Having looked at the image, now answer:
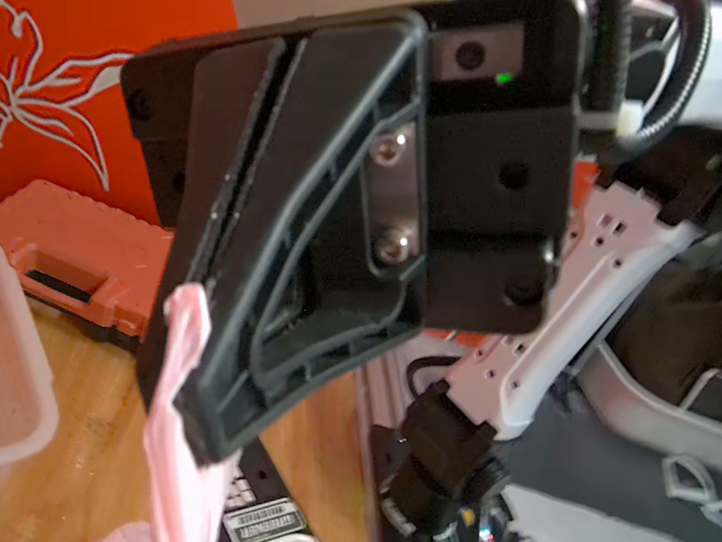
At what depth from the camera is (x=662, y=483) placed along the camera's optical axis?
0.83 metres

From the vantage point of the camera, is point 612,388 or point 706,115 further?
point 612,388

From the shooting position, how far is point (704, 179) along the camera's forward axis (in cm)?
45.8

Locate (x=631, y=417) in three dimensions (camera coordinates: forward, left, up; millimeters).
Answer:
(867, -320, -174)

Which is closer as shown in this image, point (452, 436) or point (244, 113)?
point (244, 113)

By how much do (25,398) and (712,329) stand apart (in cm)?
82.8

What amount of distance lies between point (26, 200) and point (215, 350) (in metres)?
0.70

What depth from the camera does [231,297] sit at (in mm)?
90

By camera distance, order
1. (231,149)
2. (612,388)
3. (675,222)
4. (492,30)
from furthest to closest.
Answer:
(612,388)
(675,222)
(492,30)
(231,149)

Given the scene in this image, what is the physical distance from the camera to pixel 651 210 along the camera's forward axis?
0.48m

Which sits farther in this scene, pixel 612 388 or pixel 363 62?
pixel 612 388

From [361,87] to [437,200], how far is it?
3.6cm

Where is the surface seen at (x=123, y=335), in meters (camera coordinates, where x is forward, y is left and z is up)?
(0.589, 0.256, -0.066)

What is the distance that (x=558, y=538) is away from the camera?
677 millimetres

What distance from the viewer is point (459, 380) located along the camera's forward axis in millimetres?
544

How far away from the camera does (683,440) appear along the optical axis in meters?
0.88

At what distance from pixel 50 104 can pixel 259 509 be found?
1.754 feet

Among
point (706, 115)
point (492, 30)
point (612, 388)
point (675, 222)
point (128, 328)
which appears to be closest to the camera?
point (492, 30)

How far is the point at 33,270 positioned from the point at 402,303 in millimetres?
597

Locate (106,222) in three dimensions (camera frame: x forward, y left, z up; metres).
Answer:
(0.691, 0.323, 0.060)

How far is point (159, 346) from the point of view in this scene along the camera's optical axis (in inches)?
3.36

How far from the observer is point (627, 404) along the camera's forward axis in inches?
33.99

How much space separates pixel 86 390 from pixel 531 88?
527 mm
